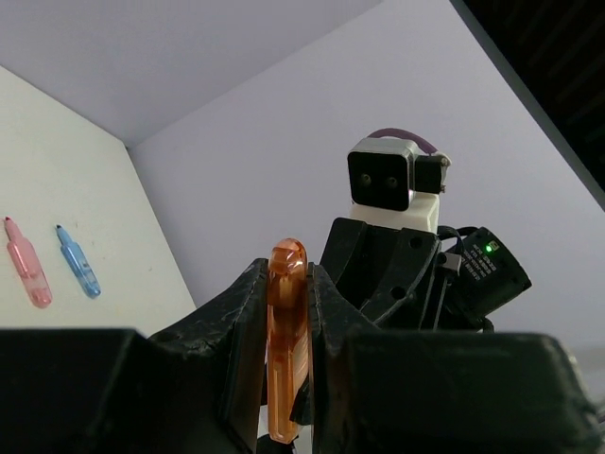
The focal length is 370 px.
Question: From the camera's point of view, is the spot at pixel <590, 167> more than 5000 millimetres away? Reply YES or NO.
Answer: NO

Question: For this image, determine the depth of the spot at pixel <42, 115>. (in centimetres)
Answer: approx. 63.1 centimetres

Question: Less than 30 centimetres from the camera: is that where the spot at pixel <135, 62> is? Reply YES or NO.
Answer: NO

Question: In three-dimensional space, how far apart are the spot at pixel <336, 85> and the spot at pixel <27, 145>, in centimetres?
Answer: approx. 63.7 centimetres

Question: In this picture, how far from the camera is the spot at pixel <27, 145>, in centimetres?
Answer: approx. 55.2 centimetres

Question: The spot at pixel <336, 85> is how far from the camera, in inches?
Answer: approx. 35.1 inches

